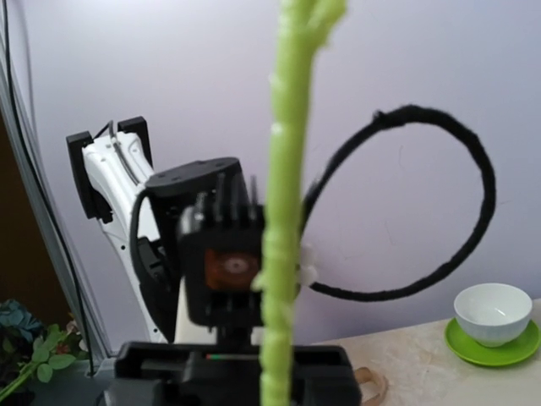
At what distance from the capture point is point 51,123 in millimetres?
683

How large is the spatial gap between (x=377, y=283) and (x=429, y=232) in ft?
0.432

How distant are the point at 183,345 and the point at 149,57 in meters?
0.571

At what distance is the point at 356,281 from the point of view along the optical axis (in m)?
0.759

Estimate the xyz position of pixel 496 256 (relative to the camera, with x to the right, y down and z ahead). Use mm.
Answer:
(426, 99, 738)

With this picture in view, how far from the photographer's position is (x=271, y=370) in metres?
0.091

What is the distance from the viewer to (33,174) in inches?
26.51

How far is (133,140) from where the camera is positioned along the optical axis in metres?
0.444

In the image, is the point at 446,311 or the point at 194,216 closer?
the point at 194,216

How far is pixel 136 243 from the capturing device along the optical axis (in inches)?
12.24

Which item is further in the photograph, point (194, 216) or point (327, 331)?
point (327, 331)

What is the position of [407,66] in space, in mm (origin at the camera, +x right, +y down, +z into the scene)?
(221, -215, 642)

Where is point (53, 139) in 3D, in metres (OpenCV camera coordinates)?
(-0.365, -0.110, 0.692)

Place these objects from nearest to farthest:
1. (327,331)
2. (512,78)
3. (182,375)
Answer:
1. (182,375)
2. (512,78)
3. (327,331)

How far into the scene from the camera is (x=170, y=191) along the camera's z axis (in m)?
0.227

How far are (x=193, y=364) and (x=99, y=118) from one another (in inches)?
23.88

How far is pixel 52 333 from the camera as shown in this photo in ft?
2.692

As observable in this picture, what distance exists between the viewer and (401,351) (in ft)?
2.186

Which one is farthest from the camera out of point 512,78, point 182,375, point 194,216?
point 512,78

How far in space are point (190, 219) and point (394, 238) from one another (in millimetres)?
653

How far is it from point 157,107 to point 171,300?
18.04 inches

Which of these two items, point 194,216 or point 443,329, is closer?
point 194,216

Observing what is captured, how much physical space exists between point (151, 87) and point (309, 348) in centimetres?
57.6
